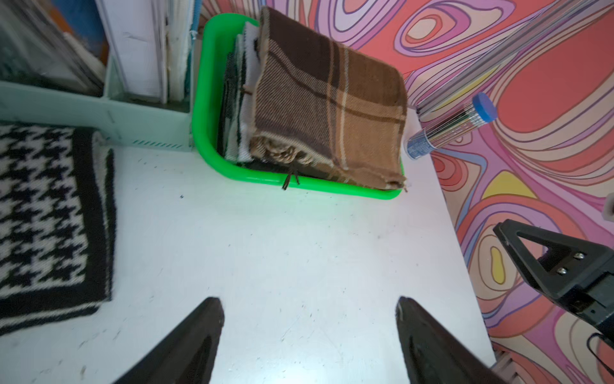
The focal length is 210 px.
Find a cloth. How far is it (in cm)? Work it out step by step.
Position in the image: (56, 163)
Opposite edges: (57, 127), (57, 320)
Apparent size = 320 - 127 = 193 px
Physical size ~ 18.3 cm
Depth = focal length * physical size / apparent size = 210 * 18.3 / 193 = 19.9 cm
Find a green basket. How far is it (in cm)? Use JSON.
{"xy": [222, 28], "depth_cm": 32.8}
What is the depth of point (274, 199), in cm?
37.8
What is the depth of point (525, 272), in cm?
26.4
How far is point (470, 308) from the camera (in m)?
0.550
